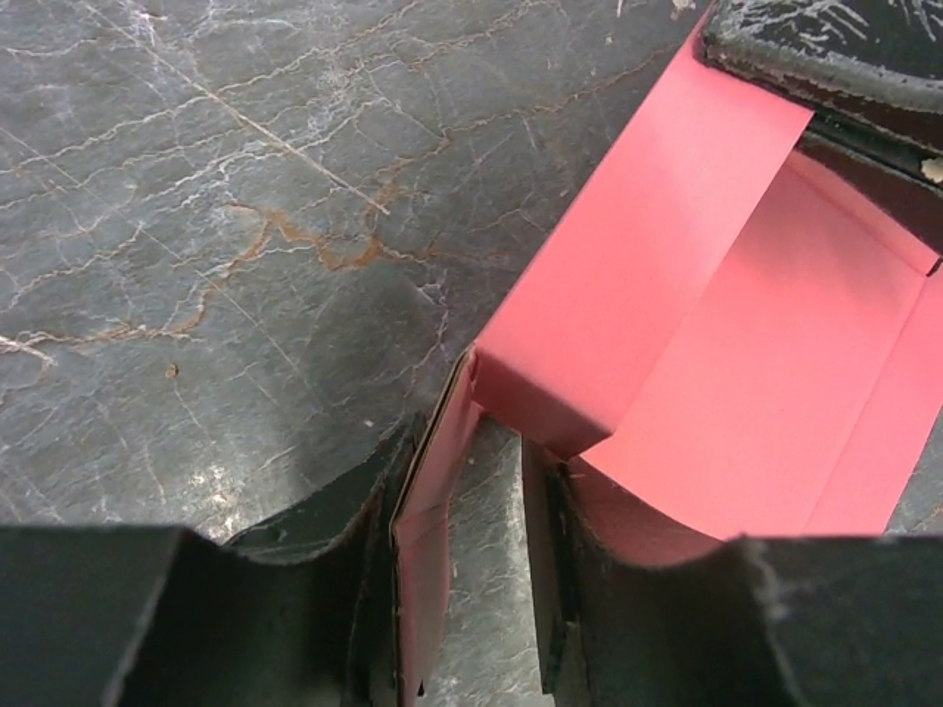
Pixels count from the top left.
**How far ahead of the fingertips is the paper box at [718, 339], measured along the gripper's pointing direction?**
About 0.033 m

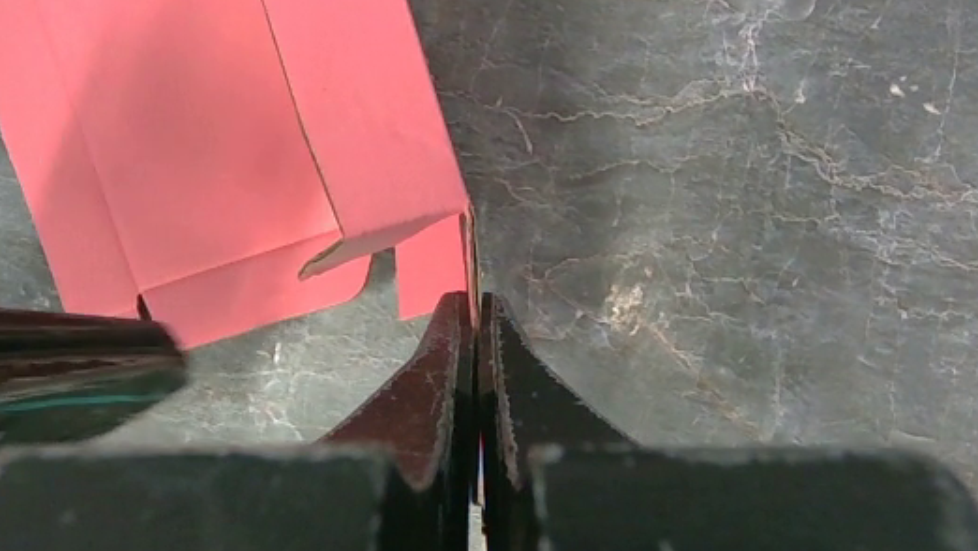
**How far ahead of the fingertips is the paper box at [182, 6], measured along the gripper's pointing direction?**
About 0.098 m

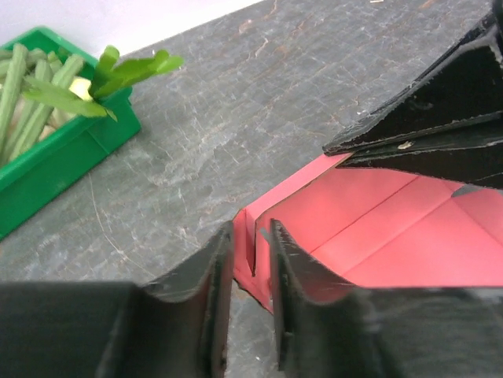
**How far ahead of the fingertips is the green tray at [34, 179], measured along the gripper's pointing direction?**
About 0.113 m

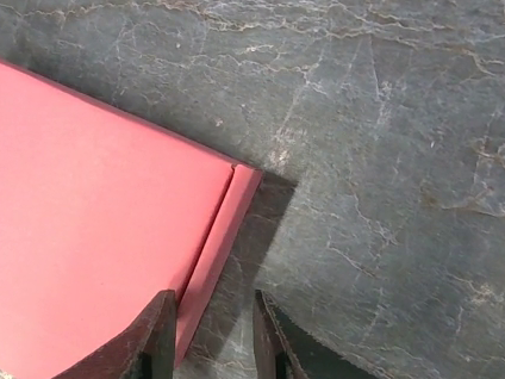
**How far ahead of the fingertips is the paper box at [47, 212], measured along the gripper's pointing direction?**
About 0.029 m

